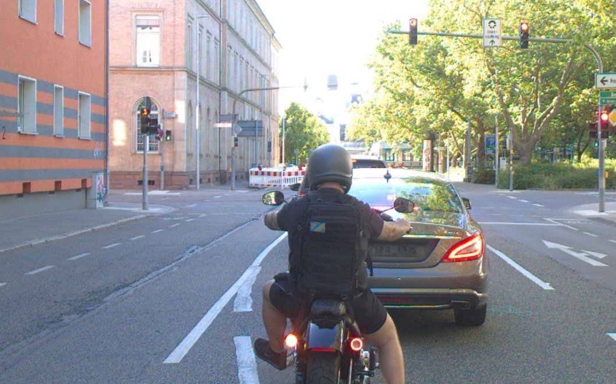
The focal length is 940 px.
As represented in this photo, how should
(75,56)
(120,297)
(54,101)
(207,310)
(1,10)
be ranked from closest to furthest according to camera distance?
1. (207,310)
2. (120,297)
3. (1,10)
4. (54,101)
5. (75,56)

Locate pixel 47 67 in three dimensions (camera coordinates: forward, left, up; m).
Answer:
(25.73, 7.01, 3.22)

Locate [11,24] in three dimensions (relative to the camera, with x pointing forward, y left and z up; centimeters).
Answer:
(2311, 714, 387)

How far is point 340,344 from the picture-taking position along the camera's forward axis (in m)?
4.53

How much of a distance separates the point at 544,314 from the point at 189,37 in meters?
43.3

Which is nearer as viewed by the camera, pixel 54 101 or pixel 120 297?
pixel 120 297

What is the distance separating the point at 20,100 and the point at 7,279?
12.9 m

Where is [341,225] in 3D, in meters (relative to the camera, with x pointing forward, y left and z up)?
(4.88, -0.17, -0.16)

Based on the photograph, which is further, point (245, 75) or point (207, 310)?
point (245, 75)

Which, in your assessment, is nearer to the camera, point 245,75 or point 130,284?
point 130,284

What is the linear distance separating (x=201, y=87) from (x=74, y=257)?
3831 centimetres

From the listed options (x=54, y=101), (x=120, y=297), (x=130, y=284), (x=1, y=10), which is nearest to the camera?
(x=120, y=297)

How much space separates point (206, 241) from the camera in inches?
737

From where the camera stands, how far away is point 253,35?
251 ft

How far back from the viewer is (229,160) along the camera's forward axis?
207 feet

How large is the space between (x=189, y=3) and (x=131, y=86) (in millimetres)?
5252

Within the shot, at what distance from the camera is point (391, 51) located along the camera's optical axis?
248 ft

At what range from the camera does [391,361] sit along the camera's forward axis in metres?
5.36

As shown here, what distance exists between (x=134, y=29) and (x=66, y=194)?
22129 mm

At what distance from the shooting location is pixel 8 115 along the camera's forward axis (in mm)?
21482

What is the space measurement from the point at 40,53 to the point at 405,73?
185 feet

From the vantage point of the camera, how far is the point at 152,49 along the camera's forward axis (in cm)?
5461

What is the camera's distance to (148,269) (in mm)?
14185
